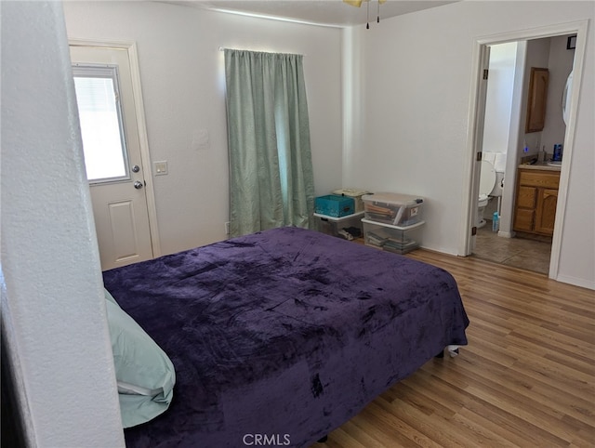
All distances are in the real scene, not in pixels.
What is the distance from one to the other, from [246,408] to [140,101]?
2.97 metres

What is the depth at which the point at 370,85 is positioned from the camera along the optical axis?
15.8 feet

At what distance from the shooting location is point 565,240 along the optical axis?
3.53 metres

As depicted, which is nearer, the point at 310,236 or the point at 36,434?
the point at 36,434

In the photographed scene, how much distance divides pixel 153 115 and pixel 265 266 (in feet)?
6.54

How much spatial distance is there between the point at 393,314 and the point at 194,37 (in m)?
3.17

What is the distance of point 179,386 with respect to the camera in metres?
1.47

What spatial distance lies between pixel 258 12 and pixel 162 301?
3138 mm

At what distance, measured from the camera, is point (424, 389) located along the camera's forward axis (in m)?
2.27

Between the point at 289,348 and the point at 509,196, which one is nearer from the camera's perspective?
the point at 289,348

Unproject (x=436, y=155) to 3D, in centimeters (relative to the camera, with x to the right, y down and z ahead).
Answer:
(148, -73, 434)

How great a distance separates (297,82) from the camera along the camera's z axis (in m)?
4.55

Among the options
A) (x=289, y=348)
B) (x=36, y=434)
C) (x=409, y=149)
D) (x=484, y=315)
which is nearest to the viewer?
(x=36, y=434)

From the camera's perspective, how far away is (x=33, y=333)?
80 cm

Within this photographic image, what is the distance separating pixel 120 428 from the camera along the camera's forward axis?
0.98 meters

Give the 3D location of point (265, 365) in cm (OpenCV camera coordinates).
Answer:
(-13, 55, 159)

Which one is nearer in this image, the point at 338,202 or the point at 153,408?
the point at 153,408

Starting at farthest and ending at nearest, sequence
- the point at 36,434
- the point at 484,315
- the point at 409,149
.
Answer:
the point at 409,149
the point at 484,315
the point at 36,434

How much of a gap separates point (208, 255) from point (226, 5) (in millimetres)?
2388

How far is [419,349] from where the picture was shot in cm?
219

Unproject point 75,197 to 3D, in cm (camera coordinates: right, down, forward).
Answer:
(-44, -5, 81)

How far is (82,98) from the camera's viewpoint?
3.32 m

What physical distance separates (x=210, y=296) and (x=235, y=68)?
8.83 ft
